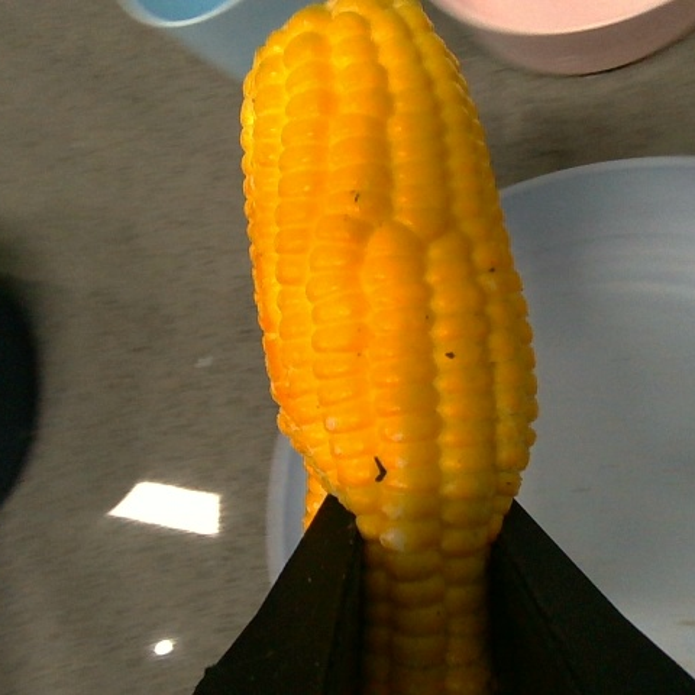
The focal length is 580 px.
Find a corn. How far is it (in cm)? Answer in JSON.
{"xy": [398, 336], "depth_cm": 7.8}
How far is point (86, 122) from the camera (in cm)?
30.6
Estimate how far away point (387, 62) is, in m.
0.087
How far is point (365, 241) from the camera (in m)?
0.080
